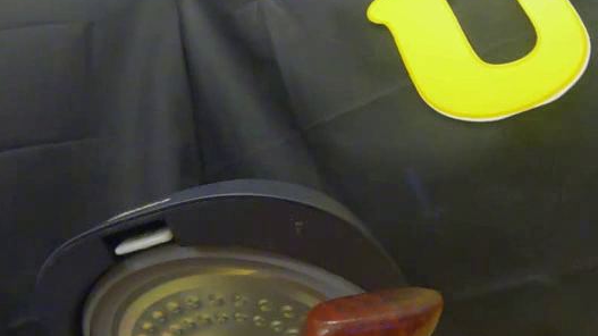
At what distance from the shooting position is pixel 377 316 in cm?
6.4

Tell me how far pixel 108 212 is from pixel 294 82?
1.577 feet

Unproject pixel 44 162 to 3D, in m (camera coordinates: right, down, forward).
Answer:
(-0.554, -0.028, 0.647)

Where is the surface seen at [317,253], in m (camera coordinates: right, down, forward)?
(0.007, 0.037, 0.133)

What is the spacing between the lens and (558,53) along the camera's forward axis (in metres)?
0.344

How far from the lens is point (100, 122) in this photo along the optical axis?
0.730 metres

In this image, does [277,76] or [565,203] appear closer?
[565,203]

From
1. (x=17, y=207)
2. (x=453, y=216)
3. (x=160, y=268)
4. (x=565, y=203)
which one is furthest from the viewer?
(x=17, y=207)

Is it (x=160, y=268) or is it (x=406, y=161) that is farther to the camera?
(x=406, y=161)

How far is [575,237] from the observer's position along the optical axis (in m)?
0.356

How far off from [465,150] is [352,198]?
0.616ft

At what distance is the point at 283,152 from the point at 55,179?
503mm

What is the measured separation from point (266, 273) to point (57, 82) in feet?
2.779

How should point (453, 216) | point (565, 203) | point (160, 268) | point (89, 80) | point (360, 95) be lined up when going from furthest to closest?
1. point (89, 80)
2. point (360, 95)
3. point (453, 216)
4. point (565, 203)
5. point (160, 268)

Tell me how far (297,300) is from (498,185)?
37.4 centimetres

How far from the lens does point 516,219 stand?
1.326 feet

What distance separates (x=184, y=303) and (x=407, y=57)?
0.449 m

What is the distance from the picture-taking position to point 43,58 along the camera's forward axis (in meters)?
0.695

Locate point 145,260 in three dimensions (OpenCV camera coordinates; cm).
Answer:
(-6.4, 4.2, 13.6)

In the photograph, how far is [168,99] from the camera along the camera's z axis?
2.486 ft

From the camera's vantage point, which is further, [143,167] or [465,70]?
[143,167]

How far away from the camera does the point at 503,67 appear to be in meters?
0.390

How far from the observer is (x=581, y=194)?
351 mm
